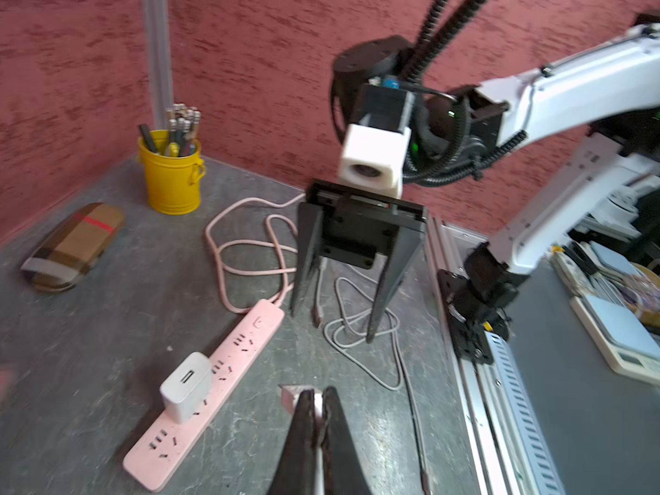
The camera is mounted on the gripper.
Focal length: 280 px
> quick q: the point at <483, 229> farther from cam than the point at <572, 46>? Answer yes or no.
yes
> quick q: the point at <247, 274> farther from cam than the point at <239, 136>? Answer yes or no.
no
> quick q: the point at <166, 456> farther from cam than the point at <57, 311>? Answer yes or no.
no
